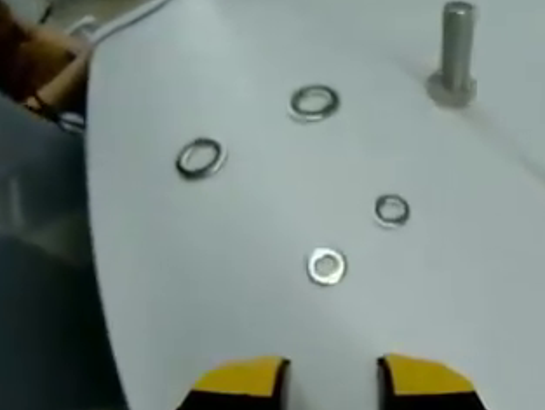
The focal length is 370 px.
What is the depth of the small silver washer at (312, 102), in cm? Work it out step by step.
Actual size ≈ 3.2 cm
Endpoints: (291, 102), (338, 102)
Apparent size = 338 − 291 = 47 px
Depth = focal length × actual size ÷ apparent size = 370 × 3.2 ÷ 47 = 25.2 cm
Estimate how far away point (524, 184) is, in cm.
17.9
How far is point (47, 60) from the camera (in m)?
0.618
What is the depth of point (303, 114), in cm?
23.3
